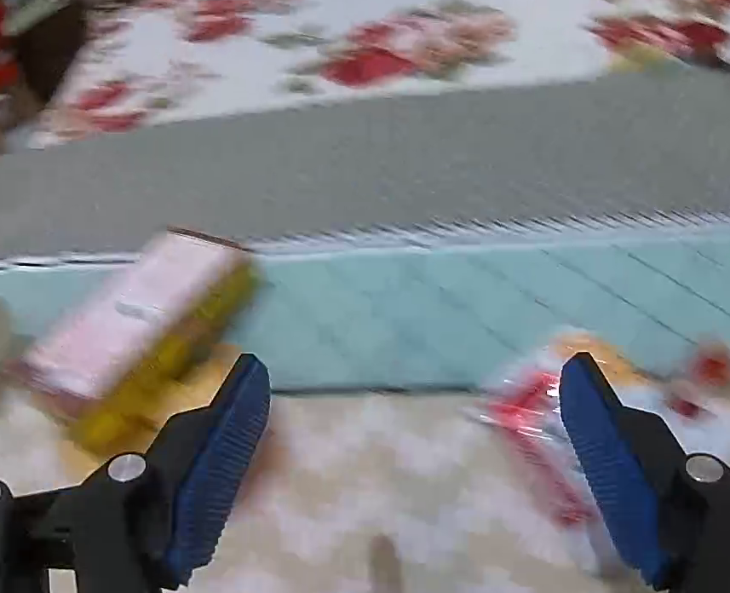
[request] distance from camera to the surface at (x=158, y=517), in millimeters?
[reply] 70 mm
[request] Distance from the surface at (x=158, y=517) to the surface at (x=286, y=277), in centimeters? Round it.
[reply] 19 cm
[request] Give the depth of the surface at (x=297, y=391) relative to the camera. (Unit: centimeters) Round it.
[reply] 22 cm
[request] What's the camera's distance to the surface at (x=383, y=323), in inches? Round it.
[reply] 9 in
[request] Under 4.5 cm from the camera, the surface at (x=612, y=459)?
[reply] no
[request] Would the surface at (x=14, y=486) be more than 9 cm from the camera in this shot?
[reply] yes
